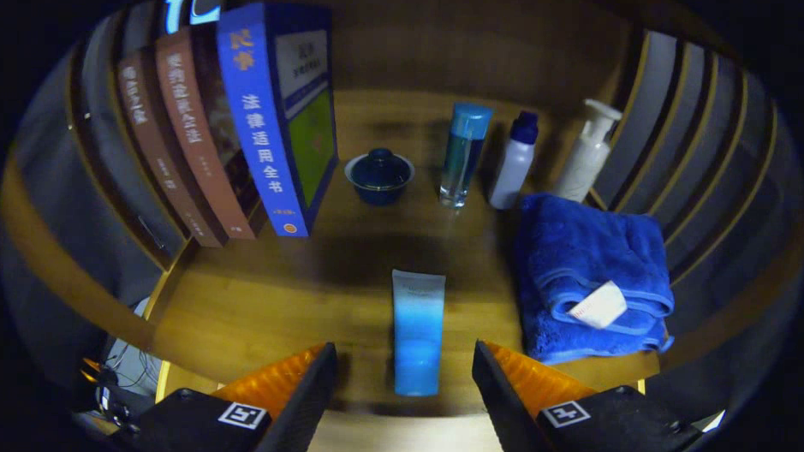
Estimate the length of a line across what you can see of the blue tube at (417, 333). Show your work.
Real size ≈ 3.6 cm
Edge pixels: (393, 332), (442, 335)
Apparent size = √((442 − 393)² + (335 − 332)²) = 49 px
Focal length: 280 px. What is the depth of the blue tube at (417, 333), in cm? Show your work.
Depth = focal length × real size / apparent size = 280 × 3.6 / 49 = 20.6 cm
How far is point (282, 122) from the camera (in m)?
0.181
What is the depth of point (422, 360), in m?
0.179
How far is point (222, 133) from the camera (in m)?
0.179
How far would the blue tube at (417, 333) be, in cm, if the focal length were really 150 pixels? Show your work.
Depth = focal length × real size / apparent size = 150 × 3.6 / 49 = 11.0 cm
